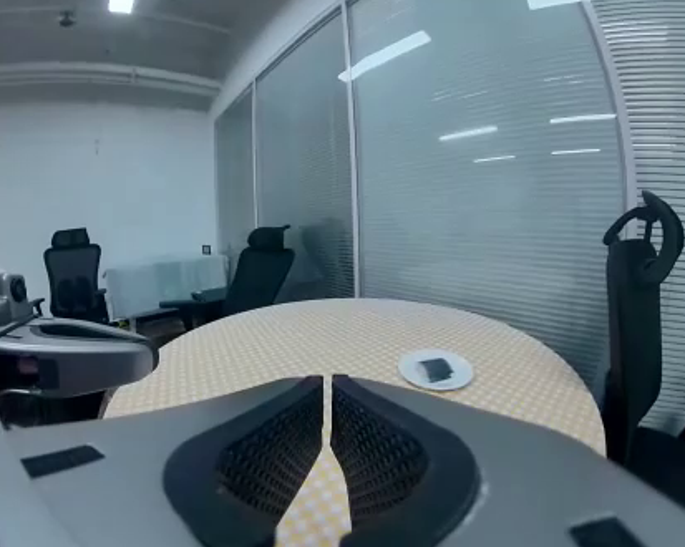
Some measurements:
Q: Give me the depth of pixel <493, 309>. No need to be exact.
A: 34 inches.
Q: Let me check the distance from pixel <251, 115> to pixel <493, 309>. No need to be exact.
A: 86 inches.
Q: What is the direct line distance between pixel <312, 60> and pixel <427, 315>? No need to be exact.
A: 63 inches.
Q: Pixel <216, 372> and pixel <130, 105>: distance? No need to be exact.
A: 126 inches.
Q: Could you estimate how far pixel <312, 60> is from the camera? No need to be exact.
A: 49 inches.
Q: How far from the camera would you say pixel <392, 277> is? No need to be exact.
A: 45 inches.
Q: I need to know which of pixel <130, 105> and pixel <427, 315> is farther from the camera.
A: Pixel <130, 105>.
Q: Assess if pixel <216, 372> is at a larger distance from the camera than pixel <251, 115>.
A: Nope.
